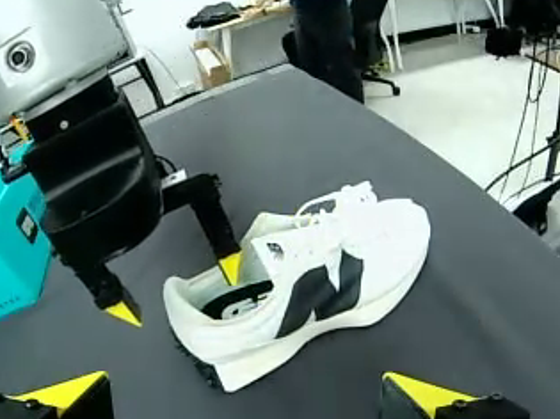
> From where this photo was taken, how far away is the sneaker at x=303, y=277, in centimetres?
It's roughly 31.8 cm from the lens.
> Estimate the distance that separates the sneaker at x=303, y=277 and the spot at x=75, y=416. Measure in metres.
It comes to 0.257 m.
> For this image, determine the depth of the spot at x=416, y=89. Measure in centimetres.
About 259.3 cm.
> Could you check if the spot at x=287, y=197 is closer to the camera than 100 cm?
Yep.
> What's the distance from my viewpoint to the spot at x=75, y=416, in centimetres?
It's roughly 7.1 cm from the lens.
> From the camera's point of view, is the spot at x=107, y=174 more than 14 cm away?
Yep.
